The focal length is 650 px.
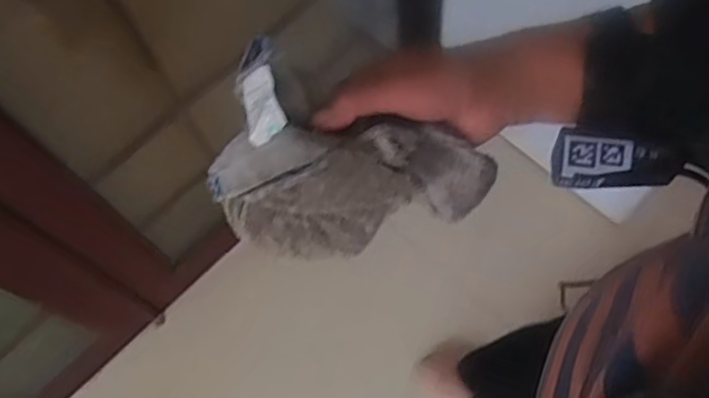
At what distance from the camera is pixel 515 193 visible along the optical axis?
121.9 cm

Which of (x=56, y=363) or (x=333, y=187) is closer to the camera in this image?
(x=333, y=187)

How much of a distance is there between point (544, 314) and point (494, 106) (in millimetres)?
988

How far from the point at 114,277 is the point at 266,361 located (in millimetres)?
390

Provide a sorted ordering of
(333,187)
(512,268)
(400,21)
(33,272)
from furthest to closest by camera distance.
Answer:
(400,21)
(512,268)
(33,272)
(333,187)

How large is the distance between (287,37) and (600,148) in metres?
1.327

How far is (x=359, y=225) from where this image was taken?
39.6 cm

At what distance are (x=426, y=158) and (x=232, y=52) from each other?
1.356m

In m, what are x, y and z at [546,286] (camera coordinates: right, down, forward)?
(0.375, 0.171, 1.279)

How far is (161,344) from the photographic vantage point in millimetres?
1384

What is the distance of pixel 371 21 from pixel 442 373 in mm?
816

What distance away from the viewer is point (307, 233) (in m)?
0.405

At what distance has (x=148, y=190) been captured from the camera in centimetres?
126.7

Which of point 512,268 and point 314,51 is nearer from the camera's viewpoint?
point 512,268

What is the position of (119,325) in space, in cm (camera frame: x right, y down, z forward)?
(-47.9, 25.9, 133.2)

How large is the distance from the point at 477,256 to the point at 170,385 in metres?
0.687

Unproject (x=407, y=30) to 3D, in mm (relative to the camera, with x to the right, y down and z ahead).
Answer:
(123, -395, 1526)

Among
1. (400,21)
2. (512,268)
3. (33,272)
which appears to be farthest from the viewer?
(400,21)

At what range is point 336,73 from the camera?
1.667m

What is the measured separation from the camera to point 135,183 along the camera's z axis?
4.093 feet

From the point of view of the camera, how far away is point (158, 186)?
1266mm

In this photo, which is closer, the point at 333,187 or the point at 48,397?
the point at 333,187

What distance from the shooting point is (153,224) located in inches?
51.80
